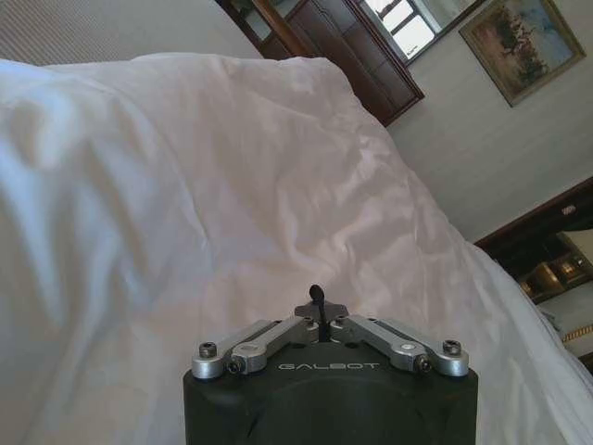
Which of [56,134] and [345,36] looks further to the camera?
[345,36]

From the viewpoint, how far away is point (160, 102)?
245 millimetres

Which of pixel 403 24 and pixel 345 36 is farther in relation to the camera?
pixel 403 24

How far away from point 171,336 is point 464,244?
1.461 m

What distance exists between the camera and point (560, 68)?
2951 mm

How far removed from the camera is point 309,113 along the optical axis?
2.132 ft

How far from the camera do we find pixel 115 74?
0.239m

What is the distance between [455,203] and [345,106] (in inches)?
109.97

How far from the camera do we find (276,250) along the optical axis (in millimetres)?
347

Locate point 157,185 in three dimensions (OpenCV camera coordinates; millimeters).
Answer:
(-85, -25, 220)

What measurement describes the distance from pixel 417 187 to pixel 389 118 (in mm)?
1772

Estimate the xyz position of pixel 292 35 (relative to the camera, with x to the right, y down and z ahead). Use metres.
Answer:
(-0.024, -0.775, 1.463)

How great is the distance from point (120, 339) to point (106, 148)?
0.100 metres

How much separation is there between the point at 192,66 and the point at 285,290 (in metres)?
0.216

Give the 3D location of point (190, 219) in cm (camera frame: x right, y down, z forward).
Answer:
(-7.3, -0.6, 24.6)

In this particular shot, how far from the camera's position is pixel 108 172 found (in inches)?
7.40

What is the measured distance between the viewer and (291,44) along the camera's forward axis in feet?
4.826

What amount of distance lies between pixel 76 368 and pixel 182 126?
0.161 metres

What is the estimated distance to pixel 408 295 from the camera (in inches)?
20.91

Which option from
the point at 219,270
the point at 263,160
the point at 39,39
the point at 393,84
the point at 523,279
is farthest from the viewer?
the point at 393,84

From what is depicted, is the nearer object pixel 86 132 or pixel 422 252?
pixel 86 132

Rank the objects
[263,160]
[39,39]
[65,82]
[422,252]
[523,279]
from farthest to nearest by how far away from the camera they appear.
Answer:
[523,279] → [422,252] → [39,39] → [263,160] → [65,82]

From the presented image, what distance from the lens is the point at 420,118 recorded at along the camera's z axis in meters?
3.319
